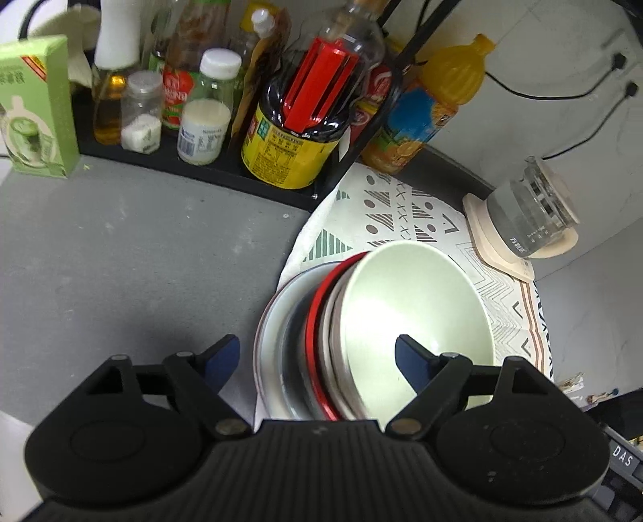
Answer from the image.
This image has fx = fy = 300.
Estimate how far from the lens the black condiment rack @ (200, 169) is. Measure in mm. Reply in plain English.
The range from the camera to the black condiment rack @ (200, 169) is 300 mm.
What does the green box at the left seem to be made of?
Thin cardboard
I want to know how far pixel (238, 225) is from the black condiment rack @ (200, 169). Measure in mm. Reply in plain English.
The direct distance between pixel (238, 225) and the black condiment rack @ (200, 169) works out to 77 mm.
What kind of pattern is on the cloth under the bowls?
The cloth has geometric shapes such as triangles and zigzag lines on a white background.
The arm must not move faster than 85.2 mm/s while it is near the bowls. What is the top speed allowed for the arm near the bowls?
The arm may move at up to 85.2 mm/s near the bowls.
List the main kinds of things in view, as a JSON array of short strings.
["nested bowls", "patterned cloth", "bottles and jars", "black rack", "green box", "clear container with a beige handle", "power cords", "black gripper"]
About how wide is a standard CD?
About 12 cm
